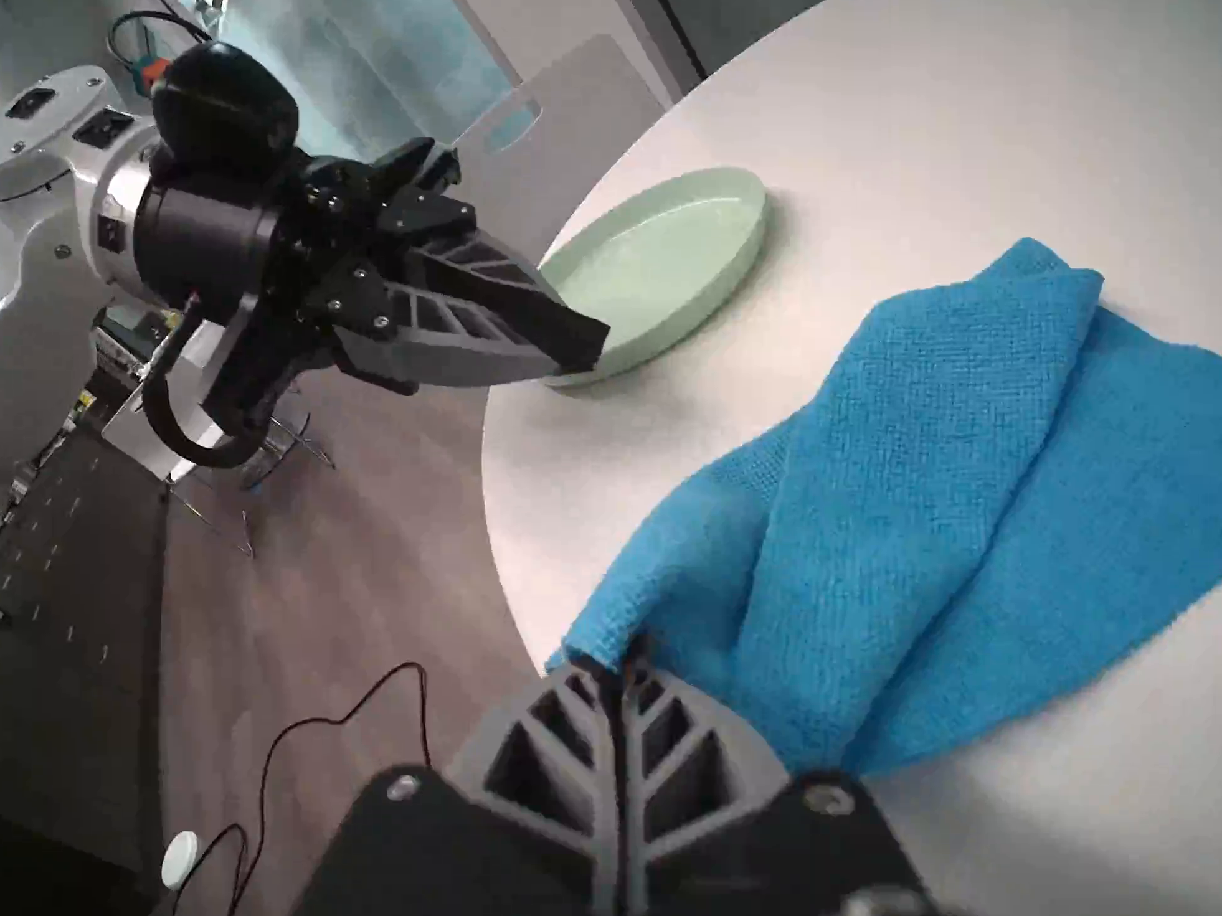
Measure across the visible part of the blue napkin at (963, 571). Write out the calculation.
Real size ≈ 9.7 cm
Opposite edges: (809, 403), (1071, 690)
Size in the image = √((1071 - 809)² + (690 - 403)²) = 389 px
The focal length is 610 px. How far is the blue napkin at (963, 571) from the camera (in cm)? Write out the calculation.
Distance from the camera = focal length · real size / size in the image = 610 · 9.7 / 389 = 15.2 cm
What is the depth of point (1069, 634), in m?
0.136
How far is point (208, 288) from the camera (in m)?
0.200
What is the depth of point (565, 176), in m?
0.992
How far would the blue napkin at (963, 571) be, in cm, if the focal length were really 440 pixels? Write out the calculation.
Distance from the camera = focal length · real size / size in the image = 440 · 9.7 / 389 = 11.0 cm
